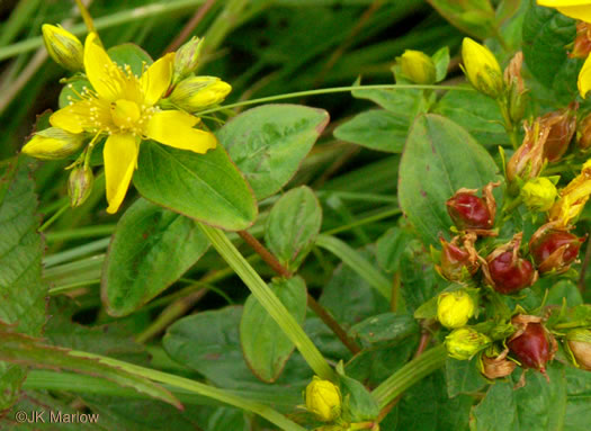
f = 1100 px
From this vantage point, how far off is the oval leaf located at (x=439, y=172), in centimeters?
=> 13.6
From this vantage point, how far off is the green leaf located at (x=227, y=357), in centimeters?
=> 15.9
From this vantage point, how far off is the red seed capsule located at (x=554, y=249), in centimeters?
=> 12.4
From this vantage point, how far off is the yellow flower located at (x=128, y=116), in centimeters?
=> 13.0
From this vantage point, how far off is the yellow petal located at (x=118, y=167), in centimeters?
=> 12.9
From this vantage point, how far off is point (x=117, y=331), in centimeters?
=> 16.1
